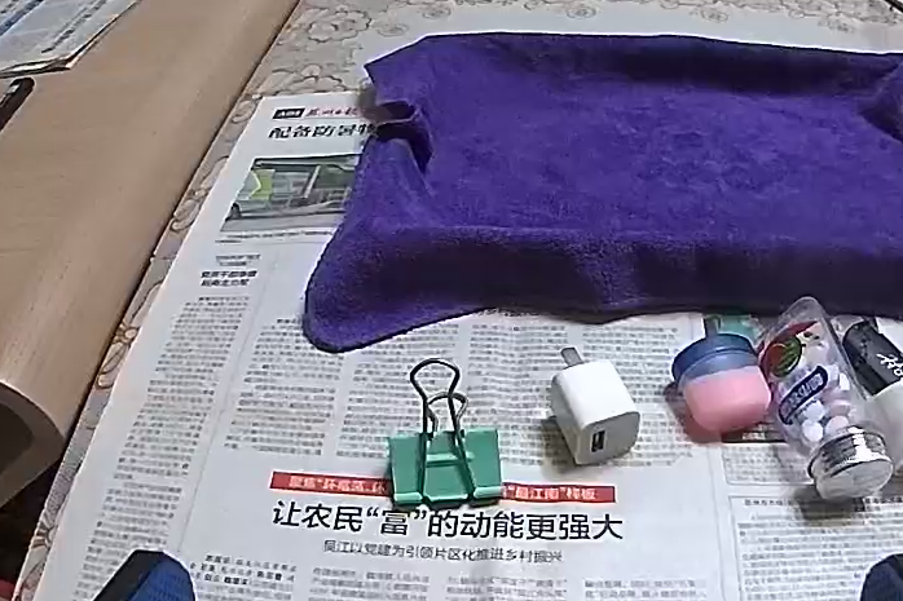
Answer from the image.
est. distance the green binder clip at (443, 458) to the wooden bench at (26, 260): 23.1 cm
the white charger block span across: 3.0 cm
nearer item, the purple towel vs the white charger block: the white charger block
